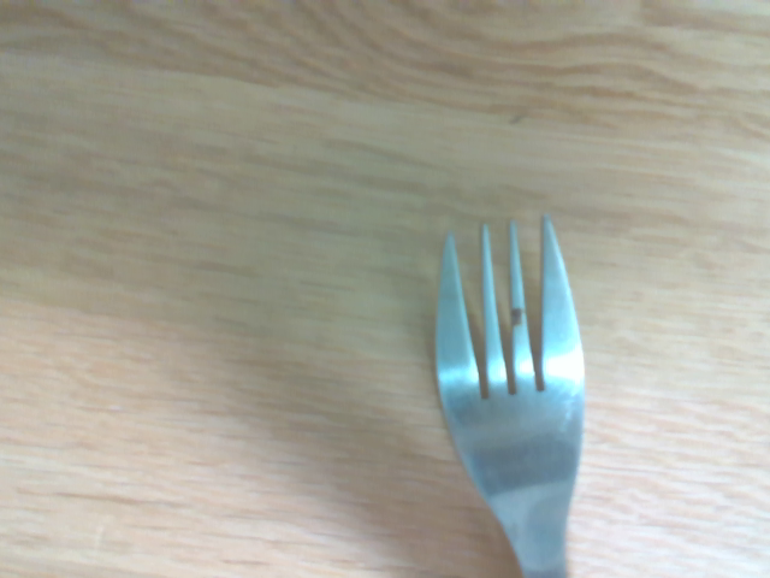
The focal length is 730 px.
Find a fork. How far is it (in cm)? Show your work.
Pixel: (517, 436)
Edge pixels: (444, 412), (583, 392)
Size in the image = √((583 - 444)² + (412 - 392)²) = 140 px
Physical size ≈ 2.7 cm
Depth = focal length · physical size / size in the image = 730 · 2.7 / 140 = 14.1 cm
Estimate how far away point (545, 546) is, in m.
0.143
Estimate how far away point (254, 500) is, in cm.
14.7
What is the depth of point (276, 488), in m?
0.147
